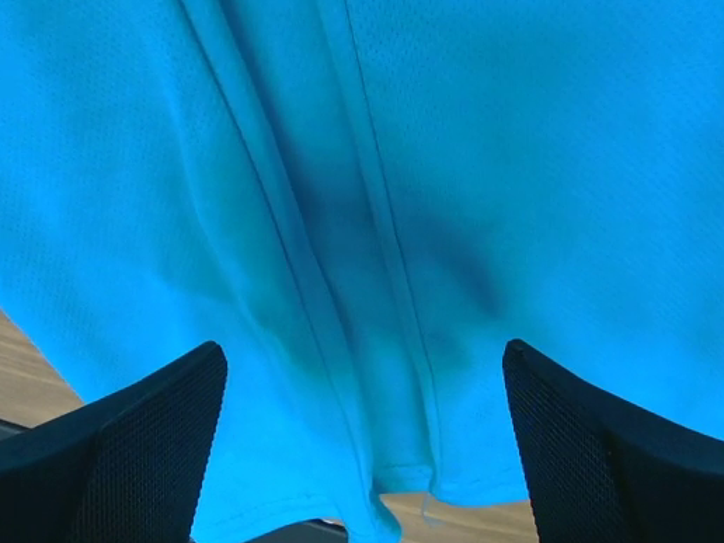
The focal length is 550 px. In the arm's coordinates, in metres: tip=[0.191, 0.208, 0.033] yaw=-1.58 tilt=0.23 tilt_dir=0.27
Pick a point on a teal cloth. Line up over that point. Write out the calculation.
Teal cloth: at (361, 164)
Going straight down, the gripper lands at: (365, 314)
Error right in the picture ≈ 0.001 m
Error up in the picture ≈ 0.048 m
Picture right, in the arm's axes = (cos(yaw), sin(yaw)) = (cos(-1.58), sin(-1.58)) = (-0.009, -1.000)
Picture up, in the arm's axes = (-sin(yaw), cos(yaw)) = (1.000, -0.009)
Move = error right × picture right + error up × picture up = 0.001 × (-0.009, -1.000) + 0.048 × (1.000, -0.009) = (0.048, -0.001) m
Target = tip + move = (0.191, 0.208) + (0.048, -0.001) = (0.239, 0.207) m
Distance to move = √(0.048² + (-0.001)²) = 0.048 m
Lined up to begin with (within 0.02 m)? 0.048 ≥ 0.02, so no
